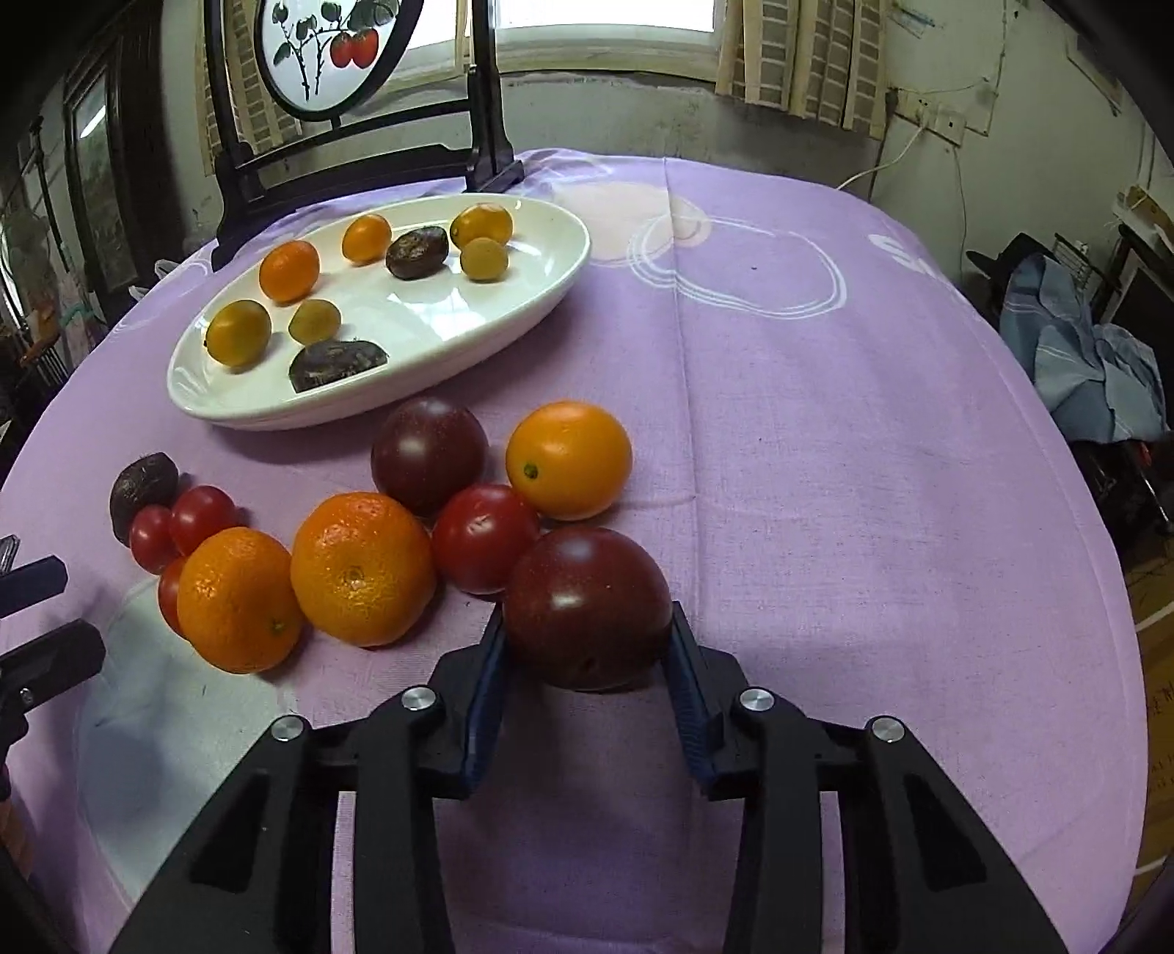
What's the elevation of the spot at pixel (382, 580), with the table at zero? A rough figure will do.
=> 1 inch.
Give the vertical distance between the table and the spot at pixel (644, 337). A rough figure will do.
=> 0 inches.
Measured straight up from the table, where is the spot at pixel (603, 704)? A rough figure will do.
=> 0 inches.
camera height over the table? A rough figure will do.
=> 5 inches.
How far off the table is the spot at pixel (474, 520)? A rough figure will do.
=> 1 inch.
